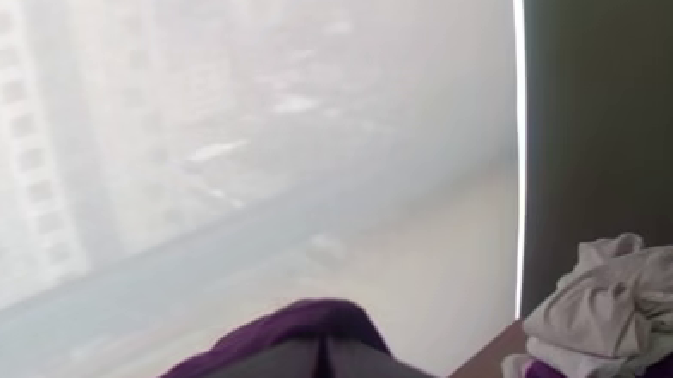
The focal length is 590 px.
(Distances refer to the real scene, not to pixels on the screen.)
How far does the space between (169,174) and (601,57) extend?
101.5cm

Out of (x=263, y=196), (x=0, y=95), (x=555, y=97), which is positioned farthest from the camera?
(x=555, y=97)

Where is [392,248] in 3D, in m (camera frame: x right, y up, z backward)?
(0.089, -0.095, -0.944)

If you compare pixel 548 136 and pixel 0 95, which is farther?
pixel 548 136

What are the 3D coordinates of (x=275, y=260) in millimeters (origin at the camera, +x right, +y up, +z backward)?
(-84, -98, -809)

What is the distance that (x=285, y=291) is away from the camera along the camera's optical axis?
0.833 metres

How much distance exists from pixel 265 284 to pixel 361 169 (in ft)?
0.710

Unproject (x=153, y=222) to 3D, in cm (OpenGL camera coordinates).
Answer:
(-21.8, -4.0, -68.3)

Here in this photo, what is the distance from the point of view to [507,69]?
1.026m

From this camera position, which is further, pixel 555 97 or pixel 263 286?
pixel 555 97

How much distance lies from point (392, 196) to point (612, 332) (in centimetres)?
43.0

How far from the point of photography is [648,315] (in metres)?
0.584

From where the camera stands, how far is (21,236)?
1.916ft

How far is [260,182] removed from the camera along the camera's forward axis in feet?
2.511

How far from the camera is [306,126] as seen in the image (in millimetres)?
786

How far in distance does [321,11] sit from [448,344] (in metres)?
0.674

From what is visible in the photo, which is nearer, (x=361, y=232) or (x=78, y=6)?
(x=78, y=6)

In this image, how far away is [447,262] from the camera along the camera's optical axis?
1.035 m

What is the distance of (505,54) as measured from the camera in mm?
1011

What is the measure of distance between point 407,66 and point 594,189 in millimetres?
717

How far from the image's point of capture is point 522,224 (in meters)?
1.164

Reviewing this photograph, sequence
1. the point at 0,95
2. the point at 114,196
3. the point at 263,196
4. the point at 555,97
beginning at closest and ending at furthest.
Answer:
the point at 0,95 → the point at 114,196 → the point at 263,196 → the point at 555,97

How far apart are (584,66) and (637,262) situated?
25.82 inches
